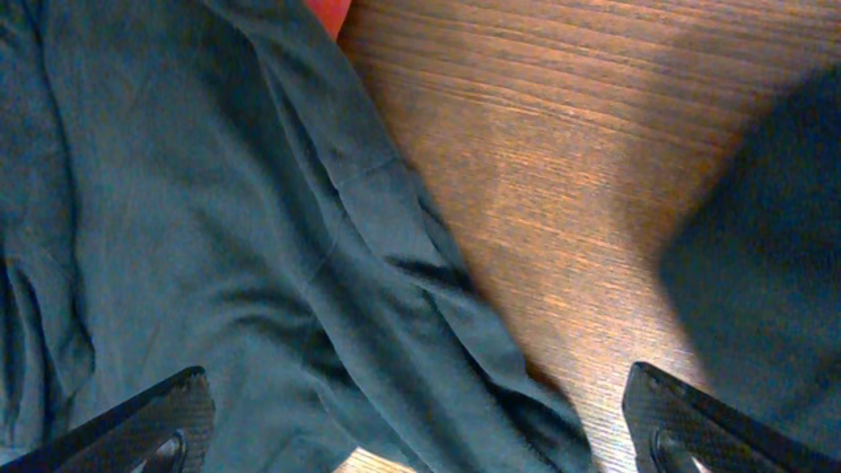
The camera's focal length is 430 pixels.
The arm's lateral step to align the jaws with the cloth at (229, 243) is three inches left.
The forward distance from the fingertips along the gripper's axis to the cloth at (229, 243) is four inches.
